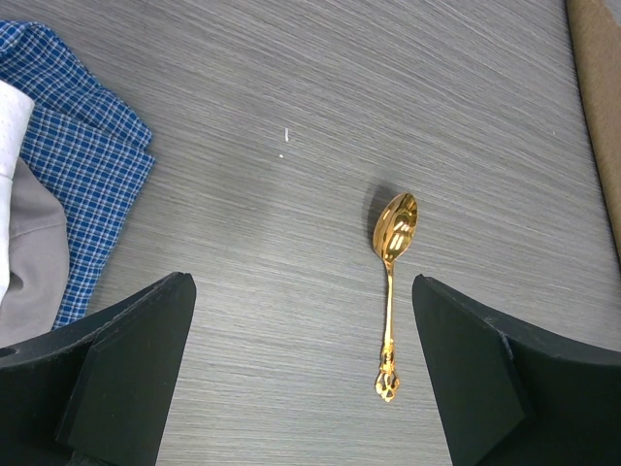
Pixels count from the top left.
Prompt: Relative to my fingertips, how far to the side is the gold spoon near (395, 227)? Give it in cm. A rough figure will do.
Response: 8 centimetres right

Prompt: gripper has to go right for the white cloth near (16, 104)?
Response: No

Prompt: How far does the hand have to reach forward to get level with the white cloth near (16, 104)? Give it in cm. A rough figure will do.
Response: Around 11 centimetres

